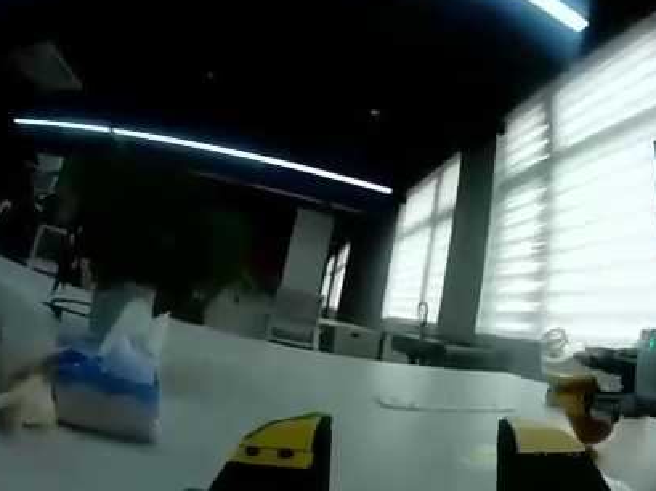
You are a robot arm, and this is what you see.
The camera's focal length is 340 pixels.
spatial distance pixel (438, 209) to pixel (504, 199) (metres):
1.220
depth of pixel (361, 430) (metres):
0.432
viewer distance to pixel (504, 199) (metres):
2.343
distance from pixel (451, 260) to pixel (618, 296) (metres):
1.858
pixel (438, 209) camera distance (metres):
3.555
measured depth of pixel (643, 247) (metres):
1.041
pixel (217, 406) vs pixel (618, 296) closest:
pixel (217, 406)
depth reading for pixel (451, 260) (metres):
2.984
